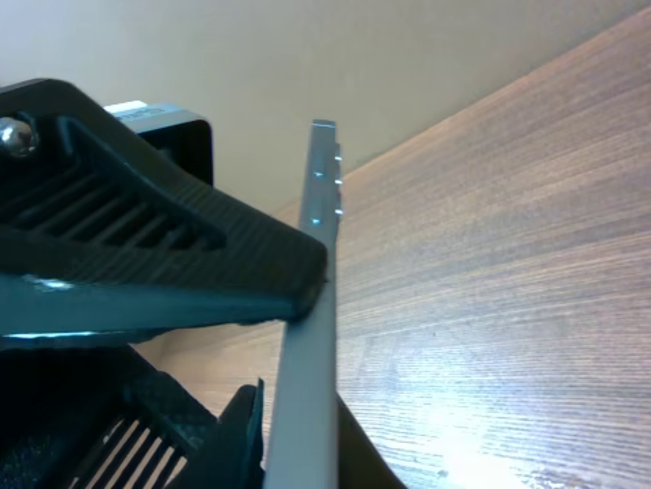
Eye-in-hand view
[INFO] the spot at (x=384, y=257) farther than the spot at (x=239, y=279) by: 15.9 inches
[INFO] the spot at (x=398, y=204) to the spot at (x=586, y=74) depth separation: 4.4 inches
[INFO] distance camera to the spot at (x=101, y=166): 3.2 inches
[INFO] the spot at (x=206, y=83) observed depth: 23.5 inches
